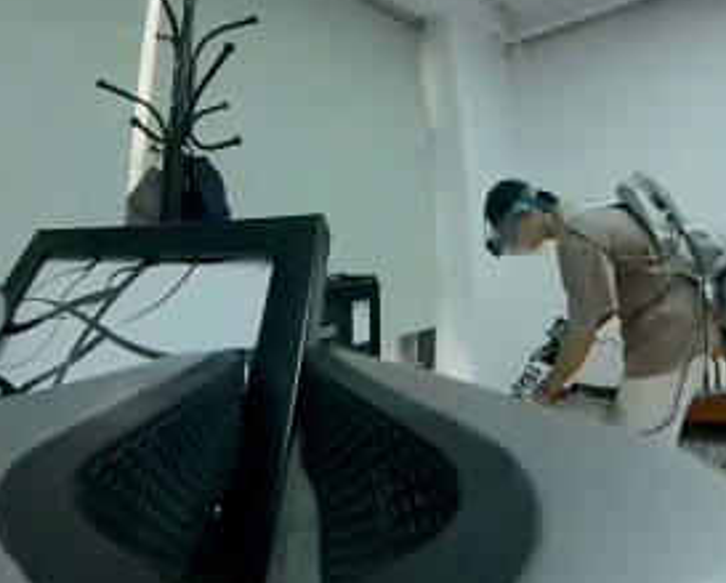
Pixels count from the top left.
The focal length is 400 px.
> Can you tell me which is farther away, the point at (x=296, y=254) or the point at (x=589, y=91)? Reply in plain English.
The point at (x=589, y=91) is deeper.
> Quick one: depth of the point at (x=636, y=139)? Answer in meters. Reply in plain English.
The camera is 2.3 m from the point at (x=636, y=139).
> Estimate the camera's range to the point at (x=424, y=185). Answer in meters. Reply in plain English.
Estimated at 2.2 m.
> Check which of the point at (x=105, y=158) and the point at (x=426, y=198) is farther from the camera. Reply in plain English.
The point at (x=426, y=198), it's more distant.
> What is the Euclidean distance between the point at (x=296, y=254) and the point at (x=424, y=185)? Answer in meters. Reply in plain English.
Roughly 2.1 m in a straight line.
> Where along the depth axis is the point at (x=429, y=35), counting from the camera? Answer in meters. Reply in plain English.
Depth: 2.1 m.
